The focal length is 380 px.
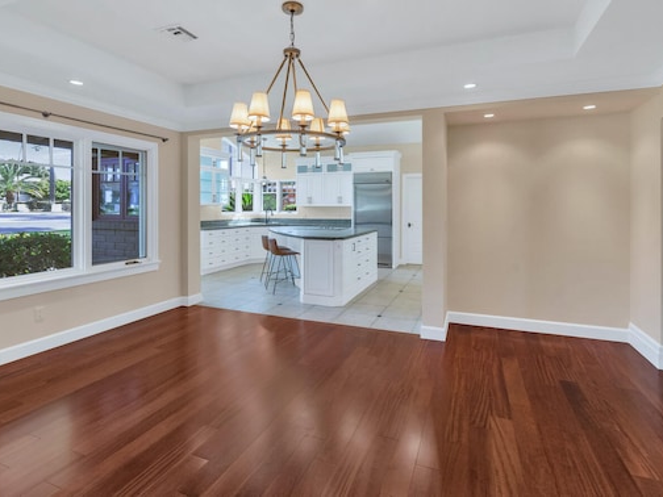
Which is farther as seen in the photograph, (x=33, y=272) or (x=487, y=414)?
(x=33, y=272)

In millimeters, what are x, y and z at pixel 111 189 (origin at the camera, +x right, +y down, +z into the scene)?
(-2476, -657, 4258)

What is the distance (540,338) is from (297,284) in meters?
3.77

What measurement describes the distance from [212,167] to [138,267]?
4519 millimetres

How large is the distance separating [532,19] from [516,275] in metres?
2.49

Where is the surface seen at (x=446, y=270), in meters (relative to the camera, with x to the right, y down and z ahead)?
(1.25, 0.24, 4.20)

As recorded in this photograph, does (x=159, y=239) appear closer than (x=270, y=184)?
Yes

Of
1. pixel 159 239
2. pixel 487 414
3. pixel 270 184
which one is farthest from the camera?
pixel 270 184

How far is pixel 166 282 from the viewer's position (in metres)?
4.97

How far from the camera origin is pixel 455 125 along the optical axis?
426 cm

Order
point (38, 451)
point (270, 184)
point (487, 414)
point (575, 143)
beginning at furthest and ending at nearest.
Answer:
point (270, 184) > point (575, 143) > point (487, 414) > point (38, 451)

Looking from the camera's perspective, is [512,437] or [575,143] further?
[575,143]

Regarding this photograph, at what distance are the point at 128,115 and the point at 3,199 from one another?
1.53 meters

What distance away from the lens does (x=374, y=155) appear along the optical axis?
27.5 ft

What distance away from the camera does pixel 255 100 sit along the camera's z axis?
2412 millimetres

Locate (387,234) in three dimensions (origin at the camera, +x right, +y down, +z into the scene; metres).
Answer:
(1.21, -0.30, 8.37)

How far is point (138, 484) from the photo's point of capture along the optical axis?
5.91 ft

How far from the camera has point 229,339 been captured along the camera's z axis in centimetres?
390

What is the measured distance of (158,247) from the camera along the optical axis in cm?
477

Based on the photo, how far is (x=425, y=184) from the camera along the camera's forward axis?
386 centimetres

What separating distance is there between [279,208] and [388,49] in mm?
6942

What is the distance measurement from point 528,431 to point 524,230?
2.43 meters

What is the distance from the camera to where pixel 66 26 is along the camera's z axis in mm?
2840
